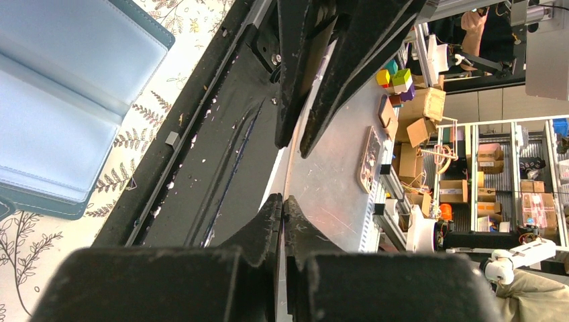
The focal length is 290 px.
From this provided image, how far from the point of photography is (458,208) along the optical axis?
3545 millimetres

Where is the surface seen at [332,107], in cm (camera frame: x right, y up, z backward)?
(1.9, 2.3, -12.0)

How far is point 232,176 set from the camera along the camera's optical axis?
32.0 cm

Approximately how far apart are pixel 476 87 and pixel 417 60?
4131 mm

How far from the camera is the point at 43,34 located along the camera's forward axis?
0.547 feet

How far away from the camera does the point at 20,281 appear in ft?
0.578

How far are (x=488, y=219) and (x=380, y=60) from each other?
158.90 inches

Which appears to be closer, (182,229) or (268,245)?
(268,245)

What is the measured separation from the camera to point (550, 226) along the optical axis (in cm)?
302.6

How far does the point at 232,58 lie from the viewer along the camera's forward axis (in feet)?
1.077

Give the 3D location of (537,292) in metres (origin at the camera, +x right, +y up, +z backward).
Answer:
(0.982, -0.502, -1.114)

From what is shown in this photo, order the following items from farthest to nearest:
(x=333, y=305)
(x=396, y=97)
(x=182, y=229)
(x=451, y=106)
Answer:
1. (x=451, y=106)
2. (x=396, y=97)
3. (x=182, y=229)
4. (x=333, y=305)

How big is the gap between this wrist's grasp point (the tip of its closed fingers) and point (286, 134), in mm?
36

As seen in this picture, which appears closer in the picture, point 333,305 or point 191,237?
point 333,305

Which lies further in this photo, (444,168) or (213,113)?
(444,168)

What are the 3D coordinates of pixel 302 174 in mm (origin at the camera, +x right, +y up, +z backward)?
(26, -16, -439)

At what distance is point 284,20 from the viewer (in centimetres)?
10.6

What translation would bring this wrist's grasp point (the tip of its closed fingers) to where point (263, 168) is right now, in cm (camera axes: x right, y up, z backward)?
(-2.6, 1.4, -21.2)

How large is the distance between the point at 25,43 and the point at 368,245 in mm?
649

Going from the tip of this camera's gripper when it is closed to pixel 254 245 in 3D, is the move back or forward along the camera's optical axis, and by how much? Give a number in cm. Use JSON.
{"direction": "back", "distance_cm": 6.8}

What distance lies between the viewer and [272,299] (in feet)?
0.207

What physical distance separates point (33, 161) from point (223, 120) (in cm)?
17.0

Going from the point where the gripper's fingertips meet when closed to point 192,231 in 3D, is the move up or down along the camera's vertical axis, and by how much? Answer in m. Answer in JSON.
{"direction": "down", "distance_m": 0.046}

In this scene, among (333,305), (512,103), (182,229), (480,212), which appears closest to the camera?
(333,305)

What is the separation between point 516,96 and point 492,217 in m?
1.825

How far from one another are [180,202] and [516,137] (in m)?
4.582

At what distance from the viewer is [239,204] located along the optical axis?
32.7cm
